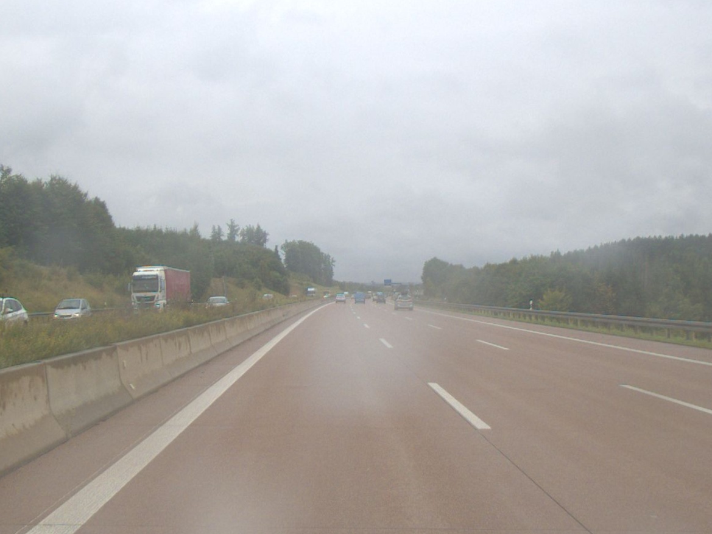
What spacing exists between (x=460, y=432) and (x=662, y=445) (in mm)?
2175

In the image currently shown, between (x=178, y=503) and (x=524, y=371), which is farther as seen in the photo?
(x=524, y=371)

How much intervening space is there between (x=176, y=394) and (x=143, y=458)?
5648mm

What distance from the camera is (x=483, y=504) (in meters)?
7.20

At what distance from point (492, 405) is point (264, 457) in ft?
17.9

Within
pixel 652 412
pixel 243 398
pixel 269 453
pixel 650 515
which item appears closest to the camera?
pixel 650 515

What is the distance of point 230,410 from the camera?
12884 millimetres

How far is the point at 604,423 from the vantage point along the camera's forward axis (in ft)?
39.4

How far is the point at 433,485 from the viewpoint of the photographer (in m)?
7.97

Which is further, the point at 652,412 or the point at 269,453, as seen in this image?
the point at 652,412

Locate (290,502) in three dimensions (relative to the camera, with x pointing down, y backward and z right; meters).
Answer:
(1.67, -7.26, -0.49)

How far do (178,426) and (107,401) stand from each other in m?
1.46

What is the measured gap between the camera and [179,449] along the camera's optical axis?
9.62m

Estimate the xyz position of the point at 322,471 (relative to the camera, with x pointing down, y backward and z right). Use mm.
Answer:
(1712, -8589, -295)

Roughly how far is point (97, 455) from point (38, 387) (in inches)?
39.8

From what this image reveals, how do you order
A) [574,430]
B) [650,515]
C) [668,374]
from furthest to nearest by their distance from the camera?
[668,374] → [574,430] → [650,515]

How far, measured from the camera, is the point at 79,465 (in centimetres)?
873

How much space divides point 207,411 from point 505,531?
7.16 metres

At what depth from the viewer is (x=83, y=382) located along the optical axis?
37.5ft

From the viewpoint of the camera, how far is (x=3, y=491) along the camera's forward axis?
7.50 meters

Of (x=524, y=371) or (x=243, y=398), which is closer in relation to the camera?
(x=243, y=398)

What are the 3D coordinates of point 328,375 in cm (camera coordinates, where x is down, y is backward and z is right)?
(196, -1856, -52)

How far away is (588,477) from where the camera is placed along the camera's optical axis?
8328 mm
